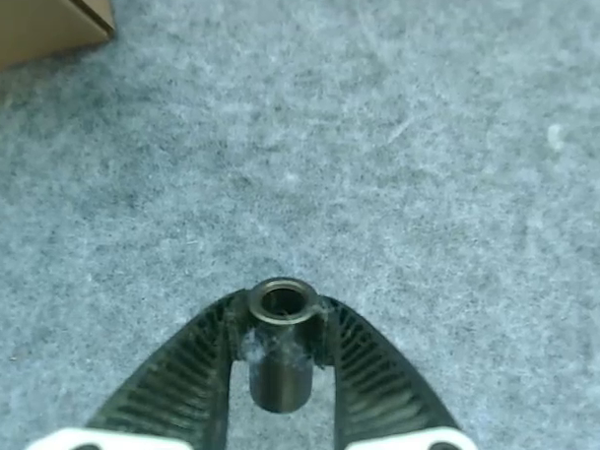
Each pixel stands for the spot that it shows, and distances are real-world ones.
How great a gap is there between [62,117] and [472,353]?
176mm

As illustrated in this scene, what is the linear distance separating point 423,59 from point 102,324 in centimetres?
15.4

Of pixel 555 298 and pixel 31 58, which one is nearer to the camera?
pixel 555 298

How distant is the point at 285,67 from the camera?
165 millimetres

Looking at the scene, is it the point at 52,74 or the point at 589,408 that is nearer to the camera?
the point at 589,408

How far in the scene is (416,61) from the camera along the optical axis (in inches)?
6.27

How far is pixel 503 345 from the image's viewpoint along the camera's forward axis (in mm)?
154

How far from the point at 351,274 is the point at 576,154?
8.9 cm

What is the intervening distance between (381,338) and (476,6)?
0.410 feet

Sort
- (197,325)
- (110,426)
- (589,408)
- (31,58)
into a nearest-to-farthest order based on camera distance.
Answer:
(110,426)
(197,325)
(589,408)
(31,58)

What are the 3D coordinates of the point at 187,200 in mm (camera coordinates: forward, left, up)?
(168, 42, 9)

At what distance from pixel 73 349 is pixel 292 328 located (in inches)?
4.20

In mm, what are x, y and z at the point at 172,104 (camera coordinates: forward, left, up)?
(170, 48, 46)

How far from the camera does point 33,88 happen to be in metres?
0.176

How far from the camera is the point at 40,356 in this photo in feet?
0.565

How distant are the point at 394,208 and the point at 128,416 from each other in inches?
4.28

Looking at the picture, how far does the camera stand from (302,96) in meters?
0.164

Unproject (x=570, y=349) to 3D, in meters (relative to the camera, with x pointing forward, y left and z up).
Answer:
(0.152, -0.093, -0.043)

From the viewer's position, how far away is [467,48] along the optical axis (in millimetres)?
157

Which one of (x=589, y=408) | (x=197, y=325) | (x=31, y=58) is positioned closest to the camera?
(x=197, y=325)

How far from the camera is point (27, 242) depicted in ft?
0.573

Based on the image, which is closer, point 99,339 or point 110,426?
point 110,426

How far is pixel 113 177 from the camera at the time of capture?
0.171m
